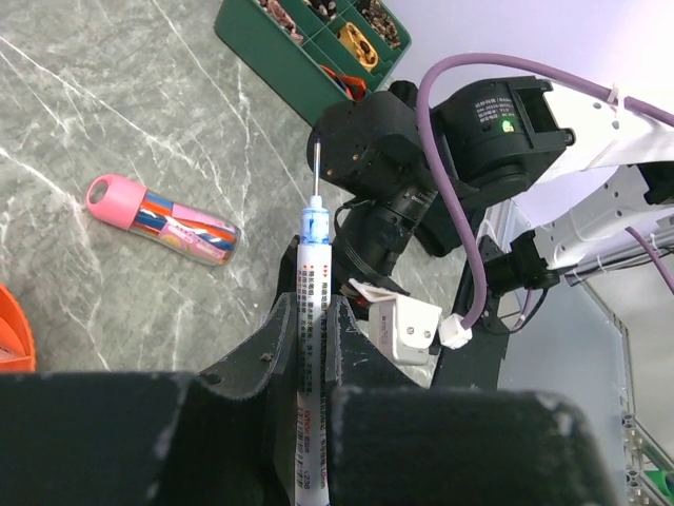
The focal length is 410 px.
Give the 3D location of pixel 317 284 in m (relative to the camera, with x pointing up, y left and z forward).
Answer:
(-0.009, 0.006, 0.130)

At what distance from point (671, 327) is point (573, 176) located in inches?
21.84

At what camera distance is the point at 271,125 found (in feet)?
1.82

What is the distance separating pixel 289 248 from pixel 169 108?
0.765 ft

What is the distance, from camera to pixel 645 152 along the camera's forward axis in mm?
320

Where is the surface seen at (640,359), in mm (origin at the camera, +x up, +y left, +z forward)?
(-284, -831, 1110)

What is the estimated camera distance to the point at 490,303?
69.5cm

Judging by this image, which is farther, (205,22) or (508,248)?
(508,248)

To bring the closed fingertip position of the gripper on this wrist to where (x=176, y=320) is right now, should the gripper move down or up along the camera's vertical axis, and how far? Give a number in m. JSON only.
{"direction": "down", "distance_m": 0.043}

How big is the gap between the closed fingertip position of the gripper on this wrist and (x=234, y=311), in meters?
0.29

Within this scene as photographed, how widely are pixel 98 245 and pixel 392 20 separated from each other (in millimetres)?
633

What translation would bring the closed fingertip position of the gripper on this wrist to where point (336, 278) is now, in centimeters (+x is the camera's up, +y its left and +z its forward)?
(-0.1, -0.7, 18.1)

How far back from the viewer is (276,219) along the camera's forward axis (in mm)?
499

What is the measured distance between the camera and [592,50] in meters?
0.69

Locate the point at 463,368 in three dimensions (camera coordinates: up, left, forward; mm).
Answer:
(-164, -187, 599)

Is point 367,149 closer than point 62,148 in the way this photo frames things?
Yes

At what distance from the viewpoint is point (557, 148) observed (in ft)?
0.91

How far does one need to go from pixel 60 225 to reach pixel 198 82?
253 millimetres

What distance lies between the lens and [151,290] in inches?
14.86

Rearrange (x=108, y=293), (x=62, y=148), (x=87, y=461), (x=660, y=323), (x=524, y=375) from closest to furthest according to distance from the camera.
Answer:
(x=87, y=461) → (x=108, y=293) → (x=62, y=148) → (x=524, y=375) → (x=660, y=323)

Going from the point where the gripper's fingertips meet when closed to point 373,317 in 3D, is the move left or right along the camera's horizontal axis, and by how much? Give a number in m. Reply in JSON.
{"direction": "right", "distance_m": 0.033}

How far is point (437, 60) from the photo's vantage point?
791 mm

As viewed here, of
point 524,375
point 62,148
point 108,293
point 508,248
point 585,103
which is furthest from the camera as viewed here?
point 508,248

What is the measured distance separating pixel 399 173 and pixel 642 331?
1134mm

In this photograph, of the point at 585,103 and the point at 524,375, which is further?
the point at 524,375

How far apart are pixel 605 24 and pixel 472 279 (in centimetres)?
46.5

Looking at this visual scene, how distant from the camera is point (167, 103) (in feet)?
1.53
